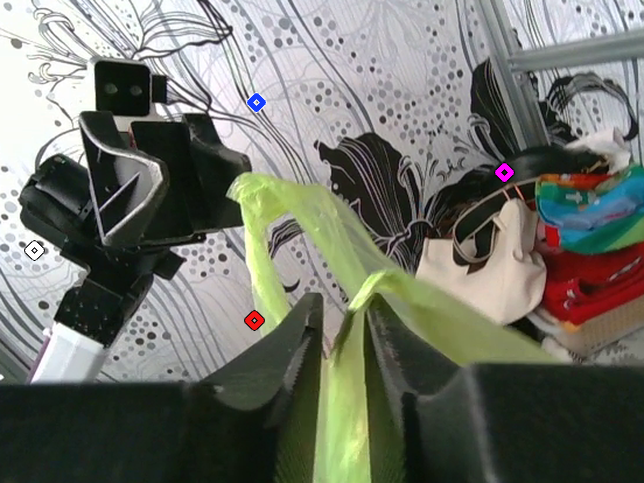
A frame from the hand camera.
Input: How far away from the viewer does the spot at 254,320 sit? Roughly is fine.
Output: About 915 mm.
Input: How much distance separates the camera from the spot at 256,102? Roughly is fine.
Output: About 799 mm.
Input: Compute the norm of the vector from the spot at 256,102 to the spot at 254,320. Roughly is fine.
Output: About 419 mm.
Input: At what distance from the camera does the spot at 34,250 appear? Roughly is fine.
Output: About 763 mm.
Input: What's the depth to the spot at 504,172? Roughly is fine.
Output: About 835 mm.
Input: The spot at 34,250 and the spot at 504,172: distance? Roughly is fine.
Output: About 834 mm.
